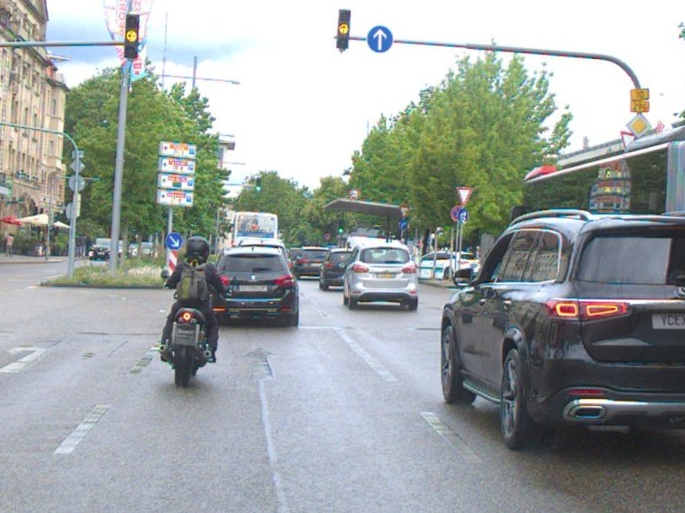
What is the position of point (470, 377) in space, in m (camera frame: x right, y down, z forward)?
(1.23, 1.11, 13.14)

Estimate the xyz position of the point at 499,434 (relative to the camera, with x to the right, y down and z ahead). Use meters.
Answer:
(1.29, 1.40, 11.27)

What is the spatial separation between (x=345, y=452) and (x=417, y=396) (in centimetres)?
383

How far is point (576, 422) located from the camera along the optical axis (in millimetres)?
9672

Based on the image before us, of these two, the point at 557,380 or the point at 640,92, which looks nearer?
the point at 557,380

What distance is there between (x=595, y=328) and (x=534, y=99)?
7068 cm

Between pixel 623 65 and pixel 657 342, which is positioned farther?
pixel 623 65

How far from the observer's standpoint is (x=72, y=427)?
1134 centimetres

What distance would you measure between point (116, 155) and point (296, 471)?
4386cm

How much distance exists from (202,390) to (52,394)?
1591 mm

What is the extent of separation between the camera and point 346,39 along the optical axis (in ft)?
96.7

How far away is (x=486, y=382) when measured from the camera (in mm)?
12644

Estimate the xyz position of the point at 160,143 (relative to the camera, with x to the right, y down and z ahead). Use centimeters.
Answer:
(-720, -426, 5365)

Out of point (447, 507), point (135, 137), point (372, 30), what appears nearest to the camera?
point (447, 507)

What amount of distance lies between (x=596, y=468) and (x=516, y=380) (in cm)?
106

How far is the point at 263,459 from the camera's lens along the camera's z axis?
32.5 feet

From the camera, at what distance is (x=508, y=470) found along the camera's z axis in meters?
9.55

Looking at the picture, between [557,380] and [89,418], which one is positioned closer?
[557,380]

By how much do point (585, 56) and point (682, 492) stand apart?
22332 mm

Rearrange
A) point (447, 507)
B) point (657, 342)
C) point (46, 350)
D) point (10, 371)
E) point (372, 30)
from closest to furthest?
point (447, 507) → point (657, 342) → point (10, 371) → point (46, 350) → point (372, 30)

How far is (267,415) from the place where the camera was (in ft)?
40.9

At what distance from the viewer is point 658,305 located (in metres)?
9.34

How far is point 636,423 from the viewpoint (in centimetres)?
956
